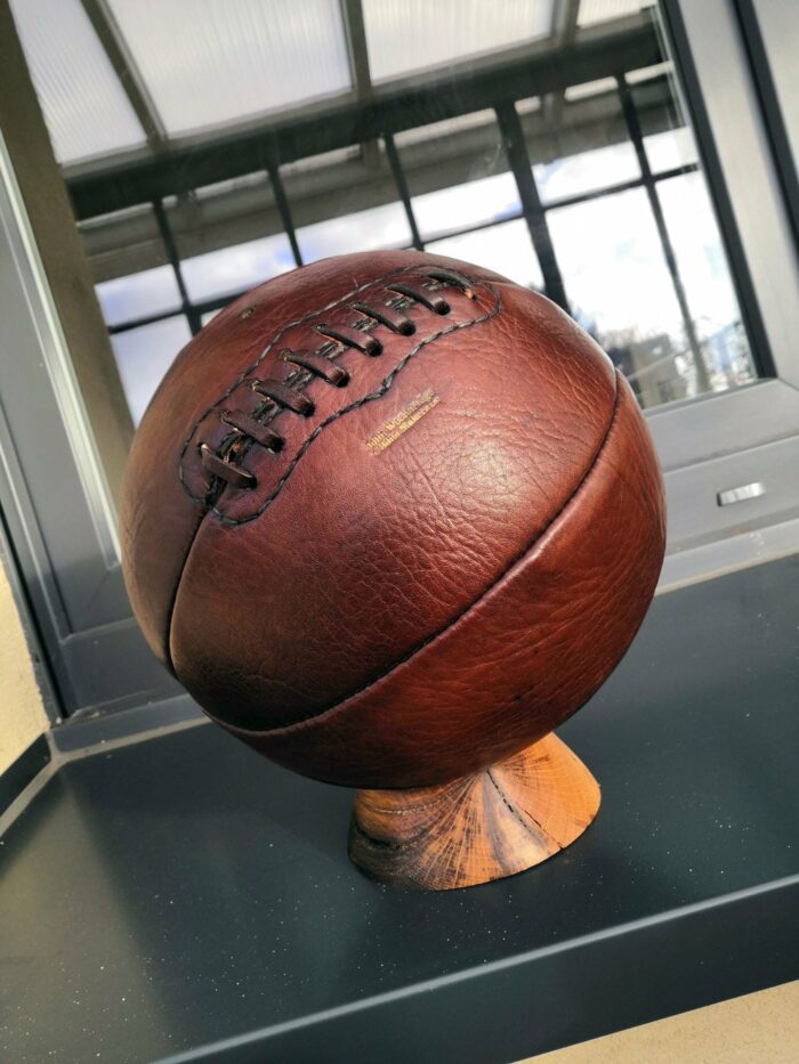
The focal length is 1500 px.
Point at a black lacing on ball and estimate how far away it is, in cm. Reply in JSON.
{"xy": [320, 370], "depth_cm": 62.8}
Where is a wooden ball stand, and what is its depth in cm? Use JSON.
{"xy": [475, 821], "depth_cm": 70.6}
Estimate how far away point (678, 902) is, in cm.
64.1
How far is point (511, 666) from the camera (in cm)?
63.4
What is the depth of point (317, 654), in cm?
62.8
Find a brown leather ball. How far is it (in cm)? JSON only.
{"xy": [390, 517], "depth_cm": 61.7}
